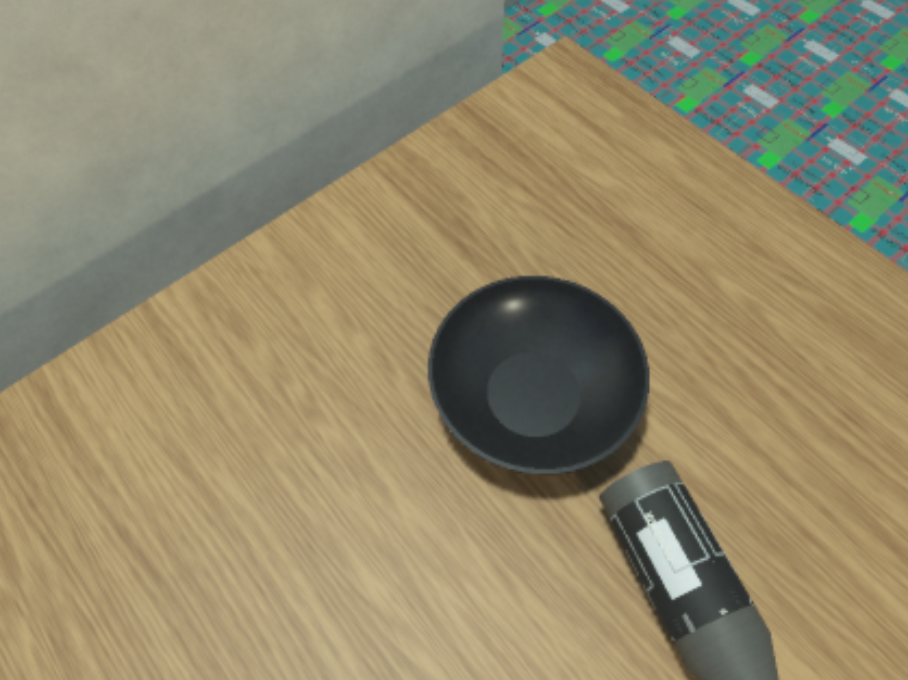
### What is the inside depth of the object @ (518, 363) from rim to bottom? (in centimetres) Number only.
3.9

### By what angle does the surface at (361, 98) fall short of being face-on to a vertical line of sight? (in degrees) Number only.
90

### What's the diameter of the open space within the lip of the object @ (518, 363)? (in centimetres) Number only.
13.8

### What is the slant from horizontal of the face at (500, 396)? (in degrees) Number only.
1

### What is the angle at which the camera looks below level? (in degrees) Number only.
61

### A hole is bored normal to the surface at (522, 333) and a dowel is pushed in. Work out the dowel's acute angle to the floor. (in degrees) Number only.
56

